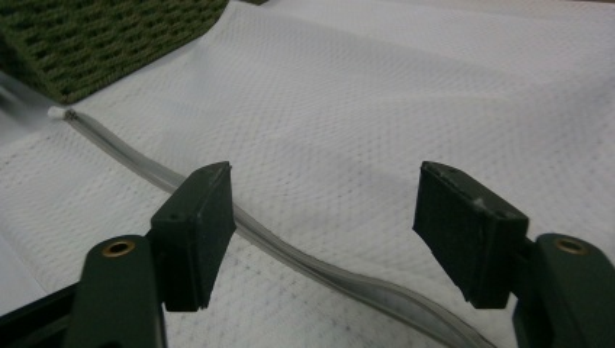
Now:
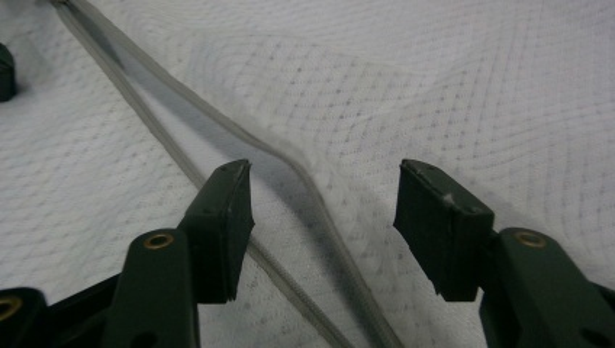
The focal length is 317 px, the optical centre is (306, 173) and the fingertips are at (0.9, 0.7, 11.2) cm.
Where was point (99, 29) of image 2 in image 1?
[100, 132]
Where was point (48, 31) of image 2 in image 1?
[63, 134]
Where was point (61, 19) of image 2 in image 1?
[73, 127]
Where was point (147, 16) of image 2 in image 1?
[135, 128]
